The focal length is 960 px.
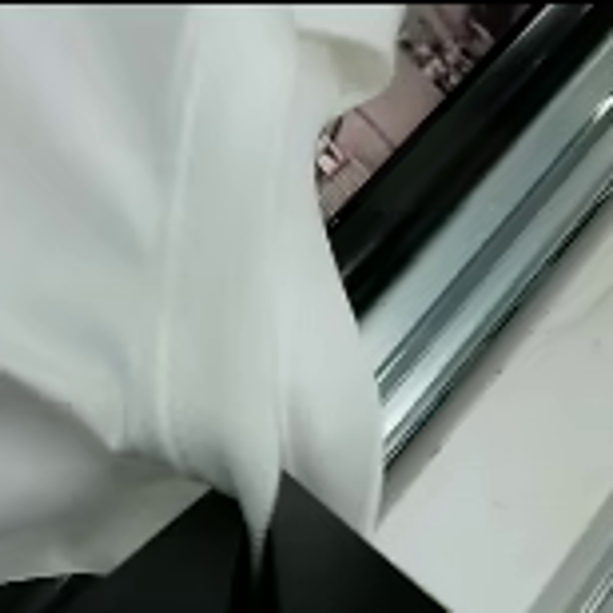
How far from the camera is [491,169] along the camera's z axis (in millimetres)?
310

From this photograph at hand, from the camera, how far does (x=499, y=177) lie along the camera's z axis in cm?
31.1

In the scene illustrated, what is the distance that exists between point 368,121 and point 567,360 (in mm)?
102

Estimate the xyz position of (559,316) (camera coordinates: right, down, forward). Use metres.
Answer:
(0.081, 0.003, 0.317)

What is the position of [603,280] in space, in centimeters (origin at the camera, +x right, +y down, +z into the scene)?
(9.8, -0.8, 32.5)

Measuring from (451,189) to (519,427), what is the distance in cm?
7.8

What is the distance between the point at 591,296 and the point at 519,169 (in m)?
0.049

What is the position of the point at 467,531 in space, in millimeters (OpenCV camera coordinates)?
(49, 69, 295)

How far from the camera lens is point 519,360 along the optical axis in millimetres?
308

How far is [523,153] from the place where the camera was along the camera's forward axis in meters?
0.316

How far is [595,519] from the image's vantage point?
1.037ft

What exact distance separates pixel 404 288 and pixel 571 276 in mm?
63

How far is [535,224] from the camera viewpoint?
31.6cm

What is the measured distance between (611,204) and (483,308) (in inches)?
2.46

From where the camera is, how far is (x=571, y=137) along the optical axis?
1.064 ft

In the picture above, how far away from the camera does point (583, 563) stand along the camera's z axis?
1.025 ft

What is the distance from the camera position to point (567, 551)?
0.310 m
